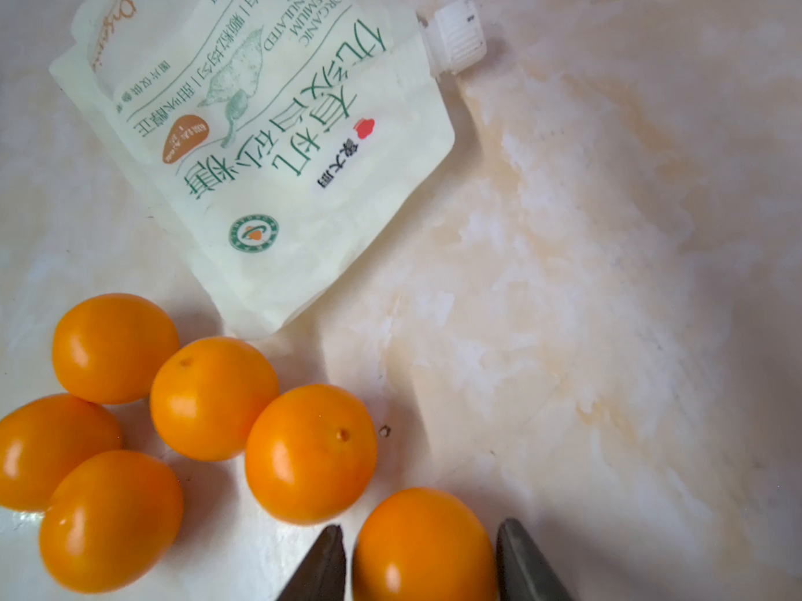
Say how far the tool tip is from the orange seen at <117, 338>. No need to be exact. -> 10 cm
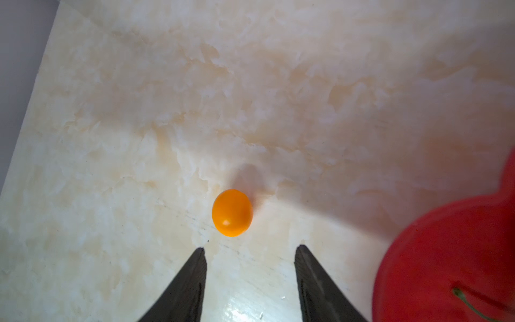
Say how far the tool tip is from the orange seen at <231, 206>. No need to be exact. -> 4 cm
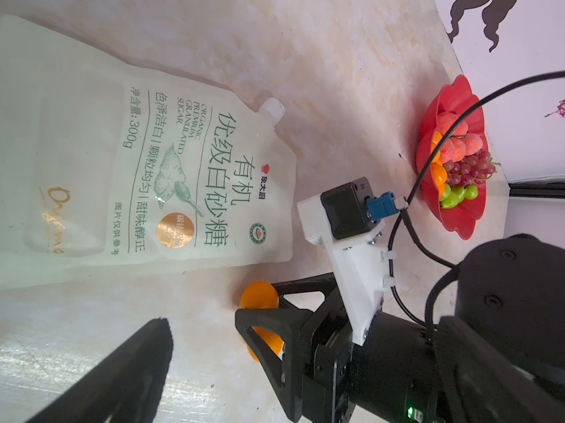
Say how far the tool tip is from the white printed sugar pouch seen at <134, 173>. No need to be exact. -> 15 cm
